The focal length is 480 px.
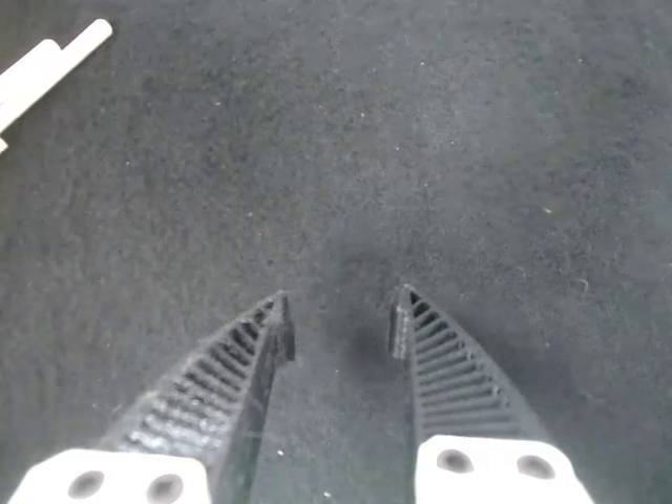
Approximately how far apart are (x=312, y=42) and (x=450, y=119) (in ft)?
0.168

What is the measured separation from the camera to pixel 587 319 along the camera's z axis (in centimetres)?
13.9

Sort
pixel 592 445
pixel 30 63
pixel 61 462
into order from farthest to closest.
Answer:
1. pixel 30 63
2. pixel 592 445
3. pixel 61 462

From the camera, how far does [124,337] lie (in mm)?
148

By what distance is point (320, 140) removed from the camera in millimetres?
151

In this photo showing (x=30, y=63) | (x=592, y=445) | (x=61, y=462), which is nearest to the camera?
(x=61, y=462)

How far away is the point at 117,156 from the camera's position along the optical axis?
0.510 ft

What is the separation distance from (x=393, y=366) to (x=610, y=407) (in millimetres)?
62

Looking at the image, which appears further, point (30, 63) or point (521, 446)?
point (30, 63)

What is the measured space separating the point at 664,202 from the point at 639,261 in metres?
0.019

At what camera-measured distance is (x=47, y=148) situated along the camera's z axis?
6.20 inches

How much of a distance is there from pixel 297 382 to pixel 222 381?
0.054 m

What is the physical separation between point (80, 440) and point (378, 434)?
9.0 centimetres

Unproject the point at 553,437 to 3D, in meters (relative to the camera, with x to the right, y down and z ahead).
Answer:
(0.063, 0.055, 0.136)

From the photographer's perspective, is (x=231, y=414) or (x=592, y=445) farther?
(x=592, y=445)

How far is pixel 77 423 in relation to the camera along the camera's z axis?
0.477 ft

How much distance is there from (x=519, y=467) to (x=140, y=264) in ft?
0.393

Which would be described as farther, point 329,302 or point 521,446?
point 329,302

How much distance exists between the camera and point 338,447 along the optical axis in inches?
5.51

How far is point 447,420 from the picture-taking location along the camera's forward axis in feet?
0.297

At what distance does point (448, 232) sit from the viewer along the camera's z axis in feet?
0.475

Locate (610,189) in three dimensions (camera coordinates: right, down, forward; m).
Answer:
(0.084, -0.016, 0.143)

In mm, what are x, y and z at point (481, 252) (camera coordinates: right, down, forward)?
(45, 2, 143)
